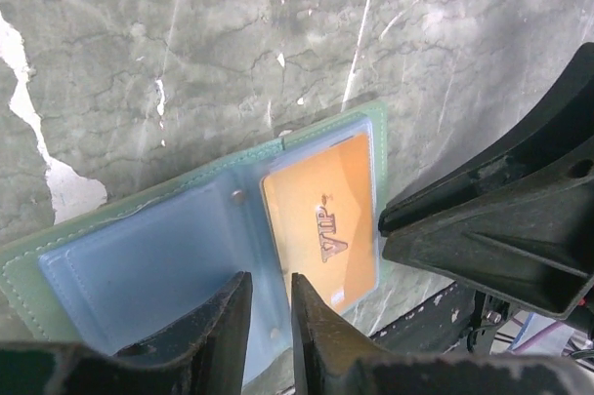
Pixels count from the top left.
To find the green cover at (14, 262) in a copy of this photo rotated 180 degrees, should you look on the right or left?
Right
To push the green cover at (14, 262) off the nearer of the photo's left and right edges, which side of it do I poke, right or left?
Right
